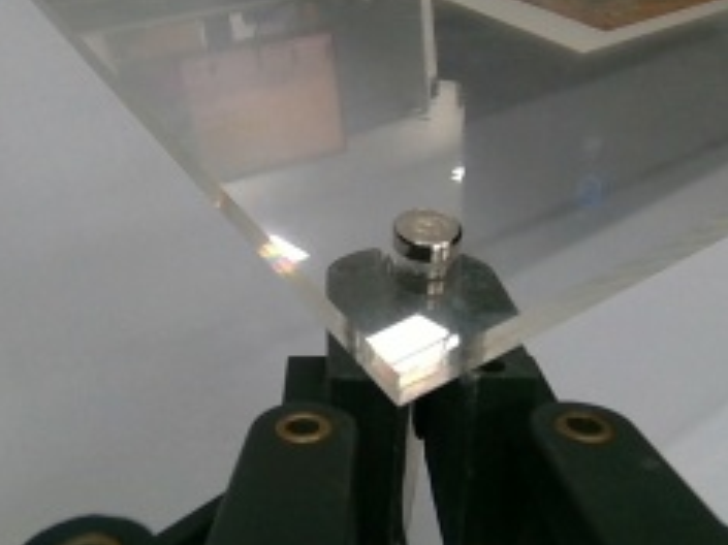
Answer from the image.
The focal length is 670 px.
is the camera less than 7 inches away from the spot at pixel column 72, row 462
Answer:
Yes
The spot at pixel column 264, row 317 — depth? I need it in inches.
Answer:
5.8 inches
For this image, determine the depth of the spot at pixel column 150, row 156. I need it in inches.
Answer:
6.7 inches
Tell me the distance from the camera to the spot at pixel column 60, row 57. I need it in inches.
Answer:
7.4 inches
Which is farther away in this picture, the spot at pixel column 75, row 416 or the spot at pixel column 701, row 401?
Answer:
The spot at pixel column 701, row 401
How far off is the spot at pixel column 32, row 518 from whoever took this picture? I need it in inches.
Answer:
4.4 inches
